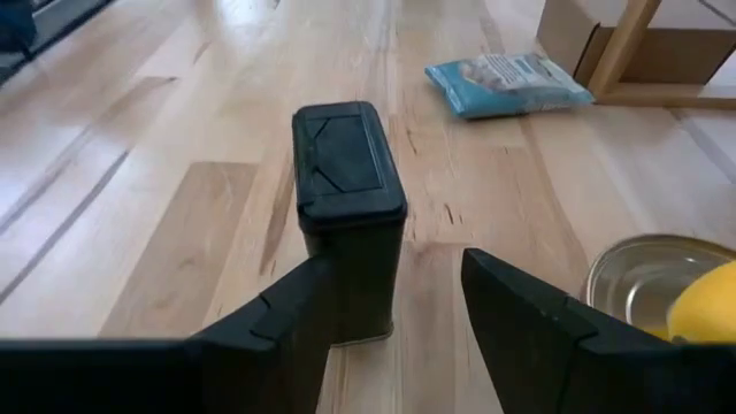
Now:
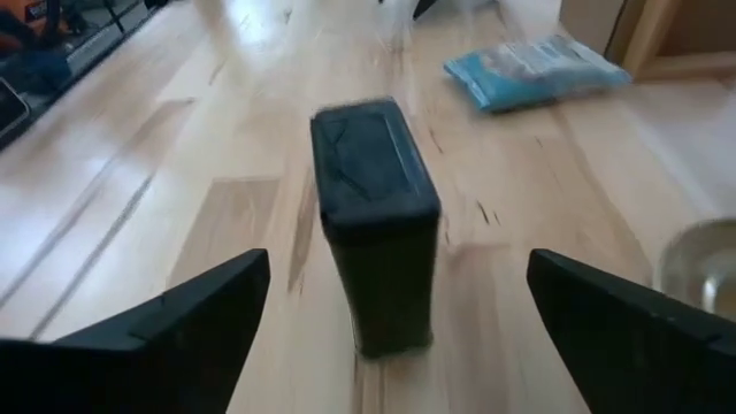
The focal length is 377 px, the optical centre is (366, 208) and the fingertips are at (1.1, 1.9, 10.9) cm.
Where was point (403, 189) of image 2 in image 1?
[374, 188]
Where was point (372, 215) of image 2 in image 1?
[344, 210]
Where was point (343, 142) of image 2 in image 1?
[322, 138]
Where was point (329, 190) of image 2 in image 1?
[306, 183]
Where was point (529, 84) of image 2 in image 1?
[502, 96]
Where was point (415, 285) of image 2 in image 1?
[380, 276]
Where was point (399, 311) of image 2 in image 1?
[364, 299]
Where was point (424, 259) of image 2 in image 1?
[390, 254]
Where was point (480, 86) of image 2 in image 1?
[457, 93]
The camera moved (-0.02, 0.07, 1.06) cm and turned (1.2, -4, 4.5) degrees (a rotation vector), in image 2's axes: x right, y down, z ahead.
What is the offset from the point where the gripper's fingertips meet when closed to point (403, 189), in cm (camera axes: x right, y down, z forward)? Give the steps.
Match in image 1: (374, 188)
Lens distortion: small
Without the rotation = (374, 188) rotated by (-1.2, 4, -4.5) degrees = (399, 194)
Disparity in y = 194 - 189 = 5 px, too small to triangulate
Depth by eye ≈ 9.7 cm
Right of the camera = (x - centre x) × depth / focal length = (403 - 366) × 9.7 / 377 = 1.0 cm
Down from the camera = (y - centre y) × depth / focal length = (189 - 208) × 9.7 / 377 = -0.5 cm
From the fingertips = (right, down, depth) - fingertips = (1.0, -0.5, 9.7) - (1.1, 1.9, 10.9) = (-0.1, -2.4, -1.2) cm
Would closing now pinch that exact spot? no
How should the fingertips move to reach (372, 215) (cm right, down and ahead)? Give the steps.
Match in image 1: (344, 210)
Lens distortion: small
Without the rotation = (344, 210) rotated by (-1.2, 4, -4.5) degrees = (371, 219)
Disparity in y = 219 - 215 = 4 px, too small to triangulate
Depth by eye ≈ 9.3 cm
Right of the camera = (x - centre x) × depth / focal length = (372 - 366) × 9.3 / 377 = 0.1 cm
Down from the camera = (y - centre y) × depth / focal length = (215 - 208) × 9.3 / 377 = 0.2 cm
From the fingertips = (right, down, depth) - fingertips = (0.1, 0.2, 9.3) - (1.1, 1.9, 10.9) = (-1.0, -1.7, -1.6) cm
Would closing now pinch that exact spot? no
